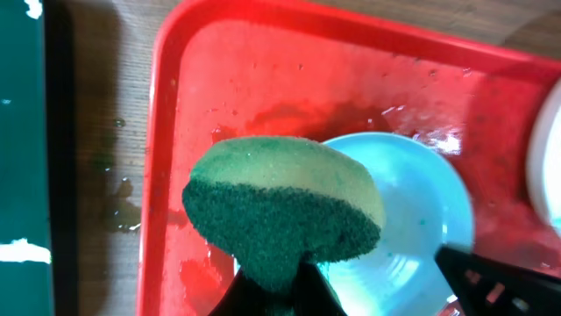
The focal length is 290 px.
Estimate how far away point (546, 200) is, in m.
0.21
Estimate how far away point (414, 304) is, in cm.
24.5
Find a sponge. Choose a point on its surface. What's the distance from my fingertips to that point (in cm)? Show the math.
Where the fingertips would meet: at (278, 259), depth ≈ 9.5 cm
Sponge: at (283, 201), depth ≈ 7.4 cm
Ahead = object depth - fingertip depth = 7.4 - 9.5 = -2.1 cm
Right of the fingertips ≈ 0.2 cm
Down from the fingertips ≈ -2.3 cm
Total distance = √(ahead² + right² + down²) = √((-2.1)² + 0.2² + (-2.3)²) = 3.1 cm
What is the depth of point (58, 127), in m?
0.18
